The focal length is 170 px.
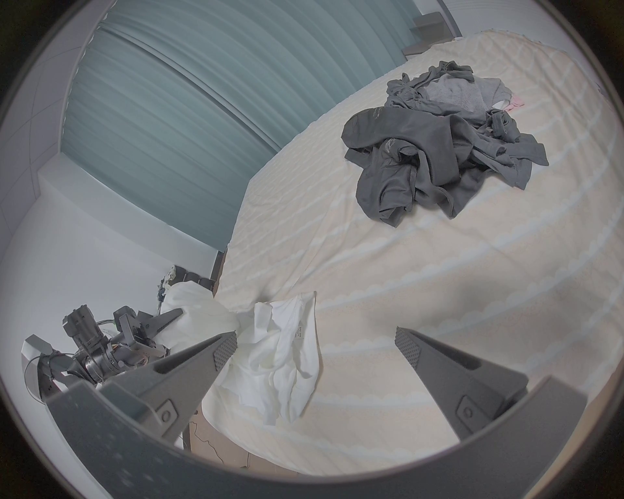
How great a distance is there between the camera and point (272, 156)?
1389mm

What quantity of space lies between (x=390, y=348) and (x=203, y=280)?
2280mm

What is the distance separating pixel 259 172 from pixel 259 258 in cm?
92.0

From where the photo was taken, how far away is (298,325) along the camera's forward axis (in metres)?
0.276

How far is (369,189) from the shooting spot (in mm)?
320

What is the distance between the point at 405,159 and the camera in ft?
0.701

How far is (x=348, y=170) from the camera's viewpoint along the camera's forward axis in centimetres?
42.2

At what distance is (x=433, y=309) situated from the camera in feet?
0.572

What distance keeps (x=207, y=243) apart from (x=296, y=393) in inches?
95.05

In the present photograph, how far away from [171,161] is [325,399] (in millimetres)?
2031

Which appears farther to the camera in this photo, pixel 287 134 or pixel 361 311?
pixel 287 134

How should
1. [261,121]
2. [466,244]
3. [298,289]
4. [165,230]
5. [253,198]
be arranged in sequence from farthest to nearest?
[165,230] > [261,121] > [253,198] > [298,289] > [466,244]

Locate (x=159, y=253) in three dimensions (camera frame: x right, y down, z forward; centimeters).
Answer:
(-179.5, 4.6, 155.3)

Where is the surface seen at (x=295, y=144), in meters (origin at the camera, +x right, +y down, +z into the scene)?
(-0.098, -0.634, 0.914)

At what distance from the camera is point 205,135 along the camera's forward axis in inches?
44.41

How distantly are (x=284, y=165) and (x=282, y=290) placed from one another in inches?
28.21

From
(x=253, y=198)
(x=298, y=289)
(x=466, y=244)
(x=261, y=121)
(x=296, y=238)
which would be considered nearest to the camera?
(x=466, y=244)

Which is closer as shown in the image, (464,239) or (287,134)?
(464,239)

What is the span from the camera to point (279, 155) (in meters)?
1.035

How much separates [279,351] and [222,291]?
1.567ft

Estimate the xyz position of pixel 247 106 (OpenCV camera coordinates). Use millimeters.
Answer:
(-498, -1099, 998)

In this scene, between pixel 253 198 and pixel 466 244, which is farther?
pixel 253 198

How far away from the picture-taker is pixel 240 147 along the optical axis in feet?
4.189
